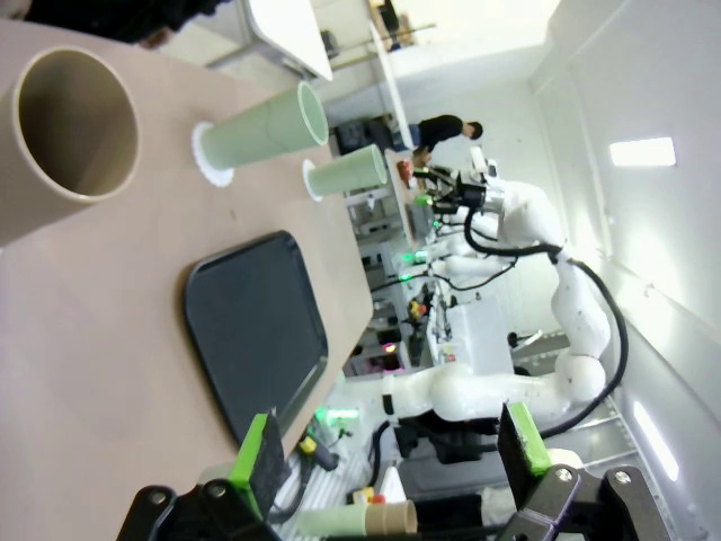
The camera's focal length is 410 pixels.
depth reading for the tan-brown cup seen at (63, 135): 7.8 inches
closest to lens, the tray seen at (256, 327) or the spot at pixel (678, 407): the tray seen at (256, 327)
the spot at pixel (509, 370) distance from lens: 87.8 inches
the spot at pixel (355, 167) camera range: 34.3 inches
